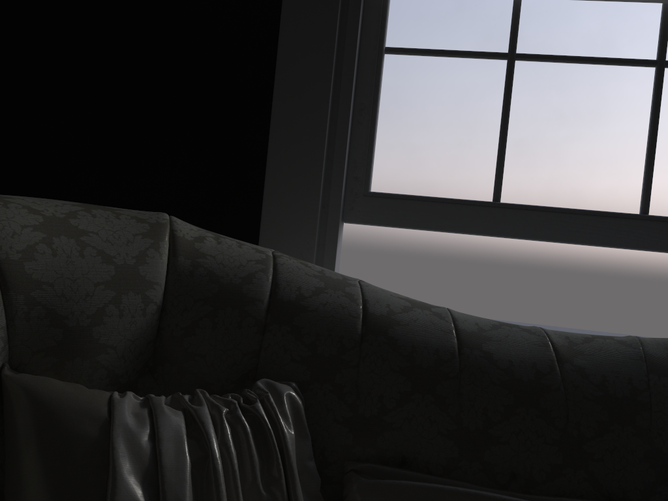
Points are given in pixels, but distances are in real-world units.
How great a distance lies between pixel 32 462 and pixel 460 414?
2.47ft

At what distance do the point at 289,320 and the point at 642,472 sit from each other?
732mm

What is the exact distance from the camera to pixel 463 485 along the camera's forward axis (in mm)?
1090

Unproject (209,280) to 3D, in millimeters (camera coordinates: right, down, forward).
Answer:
(-256, 39, 1192)

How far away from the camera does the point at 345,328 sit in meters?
1.21

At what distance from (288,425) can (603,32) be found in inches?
58.9

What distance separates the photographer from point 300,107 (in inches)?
69.1

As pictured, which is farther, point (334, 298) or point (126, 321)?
point (334, 298)

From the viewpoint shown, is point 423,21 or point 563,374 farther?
point 423,21

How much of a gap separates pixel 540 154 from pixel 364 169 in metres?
0.53

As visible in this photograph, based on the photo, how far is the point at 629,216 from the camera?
1.70 meters

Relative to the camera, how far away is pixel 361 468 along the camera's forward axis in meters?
1.09

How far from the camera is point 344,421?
45.1 inches

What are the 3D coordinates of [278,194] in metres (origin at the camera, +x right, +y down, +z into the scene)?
(-0.17, -0.21, 1.77)

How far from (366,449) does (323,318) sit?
0.90 feet

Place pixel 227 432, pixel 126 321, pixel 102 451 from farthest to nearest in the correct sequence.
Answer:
pixel 126 321, pixel 227 432, pixel 102 451

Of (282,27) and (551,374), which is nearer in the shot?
(551,374)

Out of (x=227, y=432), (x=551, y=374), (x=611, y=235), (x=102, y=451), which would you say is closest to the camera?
(x=102, y=451)

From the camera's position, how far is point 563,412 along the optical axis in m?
1.14

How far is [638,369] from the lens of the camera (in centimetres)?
118

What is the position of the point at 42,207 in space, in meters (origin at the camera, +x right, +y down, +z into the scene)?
(-0.55, -0.10, 1.10)

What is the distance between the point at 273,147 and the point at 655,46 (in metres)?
1.18

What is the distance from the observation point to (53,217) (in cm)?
108
